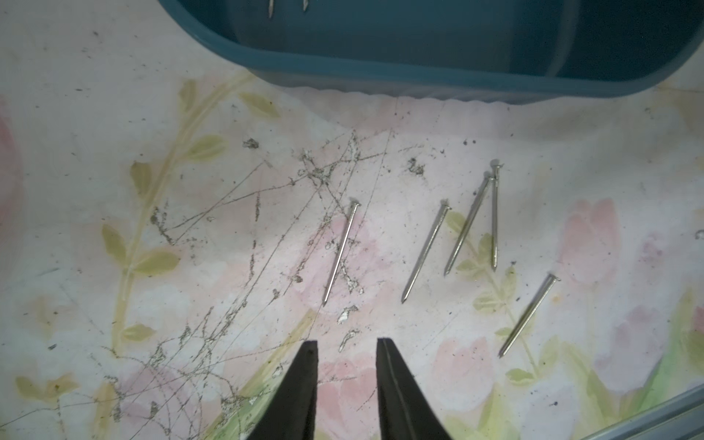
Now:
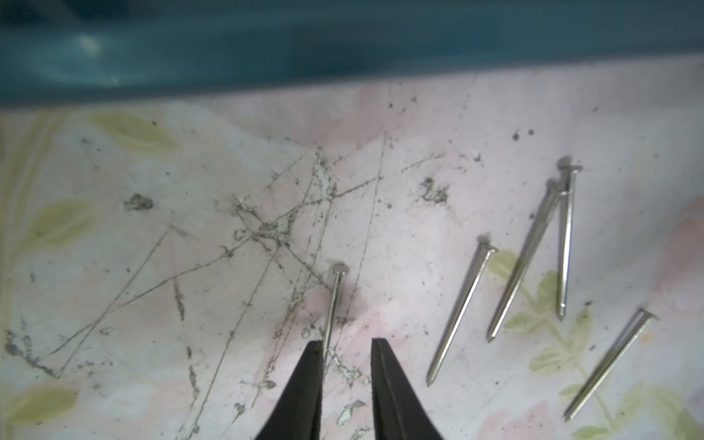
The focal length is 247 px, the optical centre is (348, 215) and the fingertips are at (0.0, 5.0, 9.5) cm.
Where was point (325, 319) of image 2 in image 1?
[341, 238]
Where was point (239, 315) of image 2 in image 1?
[290, 224]
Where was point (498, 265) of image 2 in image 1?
[453, 222]
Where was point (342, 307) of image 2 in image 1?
[353, 232]
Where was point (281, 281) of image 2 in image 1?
[319, 206]
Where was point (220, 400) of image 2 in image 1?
[265, 284]
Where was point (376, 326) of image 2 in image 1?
[372, 250]
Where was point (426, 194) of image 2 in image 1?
[411, 168]
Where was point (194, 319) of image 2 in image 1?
[263, 221]
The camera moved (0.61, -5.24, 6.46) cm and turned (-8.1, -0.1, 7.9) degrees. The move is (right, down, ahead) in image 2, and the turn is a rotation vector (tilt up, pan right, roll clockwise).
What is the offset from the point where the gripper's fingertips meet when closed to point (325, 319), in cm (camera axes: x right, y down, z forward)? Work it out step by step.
In image 1: (341, 238)
Lens distortion: small
Corrected for the turn = (341, 238) rotated by (8.1, 0.1, -7.9) degrees = (342, 204)
Shift in y = 204 - 319 = -115 px
Pixels from centre = 204 - 215 = -11 px
Depth = (focal length * move down - pixels from centre * move ahead) / shift = (247 * (-5.24) - (-11) * 6.46) / (-115) = (-1294.28 - (-71.06)) / (-115) = -1223.22 / (-115) = 10.6 cm
Right of the camera ≈ -1.0 cm
Down from the camera ≈ 4.2 cm
From the fingertips = (right, down, depth) - fingertips = (-1.0, 4.2, 10.6) - (0.0, 5.0, 9.5) = (-1.0, -0.8, 1.1) cm
Between the fingers? maybe
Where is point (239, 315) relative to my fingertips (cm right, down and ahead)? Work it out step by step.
In image 1: (290, 224)
Lens distortion: small
Corrected for the turn = (290, 224) rotated by (8.1, 0.1, -7.9) degrees = (290, 197)
Shift in y = 197 - 315 = -118 px
Pixels from centre = 197 - 215 = -18 px
Depth = (focal length * move down - pixels from centre * move ahead) / shift = (247 * (-5.24) - (-18) * 6.46) / (-118) = (-1294.28 - (-116.28)) / (-118) = -1178 / (-118) = 10.0 cm
Right of the camera ≈ -4.4 cm
Down from the camera ≈ 3.8 cm
From the fingertips = (right, down, depth) - fingertips = (-4.4, 3.8, 10.0) - (0.0, 5.0, 9.5) = (-4.4, -1.2, 0.5) cm
Between the fingers? maybe
